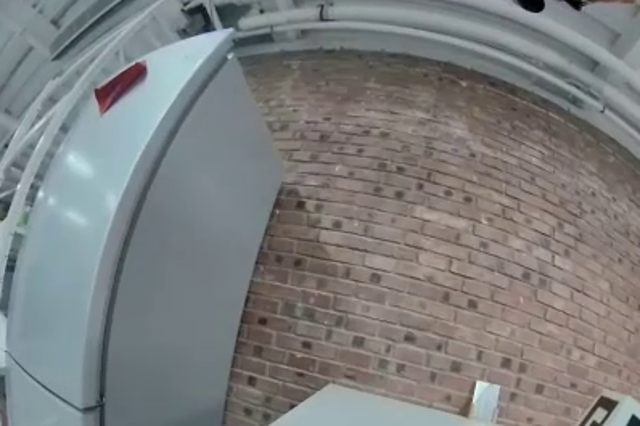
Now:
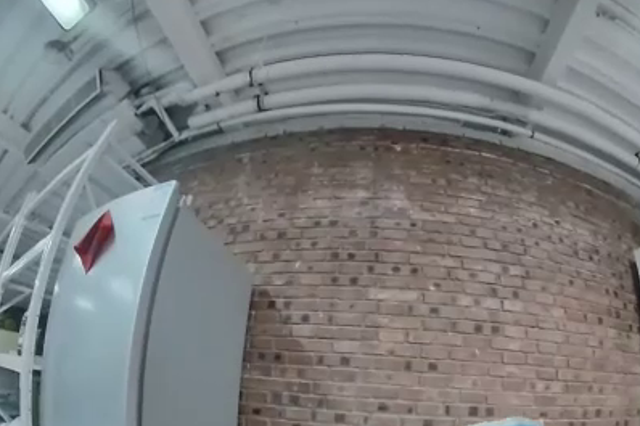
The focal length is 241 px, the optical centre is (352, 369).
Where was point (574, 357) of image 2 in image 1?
[612, 335]
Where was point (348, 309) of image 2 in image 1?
[388, 223]
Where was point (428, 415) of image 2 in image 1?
[458, 357]
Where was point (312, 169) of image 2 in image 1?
[368, 83]
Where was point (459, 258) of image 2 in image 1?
[515, 199]
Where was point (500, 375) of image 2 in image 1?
[540, 331]
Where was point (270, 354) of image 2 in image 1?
[290, 258]
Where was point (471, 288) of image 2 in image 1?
[525, 233]
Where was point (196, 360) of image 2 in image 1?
[206, 231]
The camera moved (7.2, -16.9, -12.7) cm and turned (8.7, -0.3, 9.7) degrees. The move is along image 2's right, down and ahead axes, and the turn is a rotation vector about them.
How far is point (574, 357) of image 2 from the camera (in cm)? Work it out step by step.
Same point in image 1: (612, 335)
Lens distortion: too large to triangulate
Estimated depth ≈ 91.5 cm
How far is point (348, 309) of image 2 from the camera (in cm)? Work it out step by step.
Same point in image 1: (388, 223)
Lens distortion: too large to triangulate
Estimated depth ≈ 100.0 cm
